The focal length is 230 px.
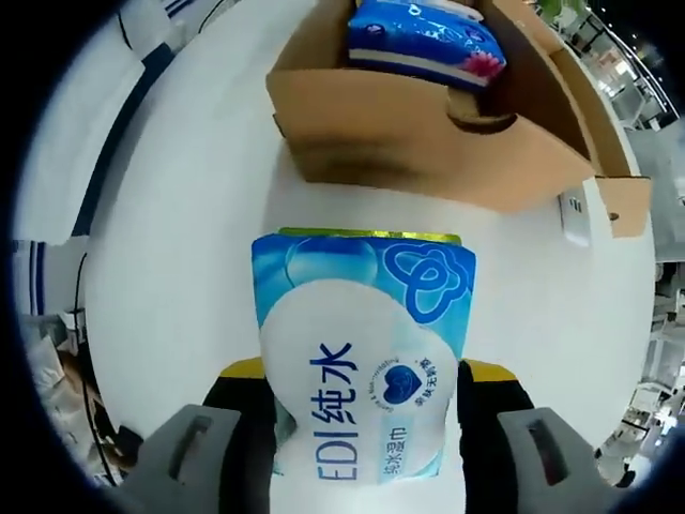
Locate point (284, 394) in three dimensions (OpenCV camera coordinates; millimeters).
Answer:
(-24, 45, 65)

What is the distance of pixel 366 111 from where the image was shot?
0.073 meters

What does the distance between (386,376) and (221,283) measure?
13.0cm

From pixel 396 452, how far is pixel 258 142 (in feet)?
0.692

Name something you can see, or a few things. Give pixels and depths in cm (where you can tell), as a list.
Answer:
- blue-and-white wet wipes pack (359,365): 6.6 cm
- blue tissue pack (423,36)
- table (193,161): 14.5 cm

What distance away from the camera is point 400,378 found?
0.218ft

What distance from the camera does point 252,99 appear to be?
0.153 meters

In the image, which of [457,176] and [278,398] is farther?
[457,176]

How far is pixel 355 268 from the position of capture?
6.9 cm

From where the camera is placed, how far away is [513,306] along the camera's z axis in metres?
0.157

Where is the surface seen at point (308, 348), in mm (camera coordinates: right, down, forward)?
(-15, 27, 66)

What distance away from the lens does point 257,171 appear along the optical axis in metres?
0.148

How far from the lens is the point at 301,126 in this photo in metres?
0.086

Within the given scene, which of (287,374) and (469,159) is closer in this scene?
(287,374)

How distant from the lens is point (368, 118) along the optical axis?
77mm

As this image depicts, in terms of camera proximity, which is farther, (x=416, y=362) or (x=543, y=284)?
(x=543, y=284)

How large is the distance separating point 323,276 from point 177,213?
161 mm

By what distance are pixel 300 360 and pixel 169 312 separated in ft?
0.490
